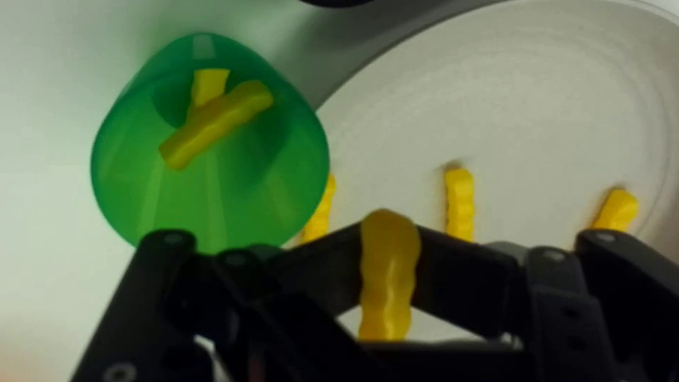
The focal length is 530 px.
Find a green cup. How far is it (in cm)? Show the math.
Pixel: (244, 194)
Edges: (133, 243), (284, 79)
Apparent size = √((284 − 133)² + (243 − 79)²) = 223 px
Real size ≈ 8.9 cm
Depth = focal length × real size ÷ apparent size = 530 × 8.9 ÷ 223 = 21.2 cm
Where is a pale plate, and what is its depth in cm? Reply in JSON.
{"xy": [553, 90], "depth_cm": 25.6}
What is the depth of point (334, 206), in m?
0.274
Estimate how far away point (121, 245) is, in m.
0.275
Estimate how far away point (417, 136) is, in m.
0.260
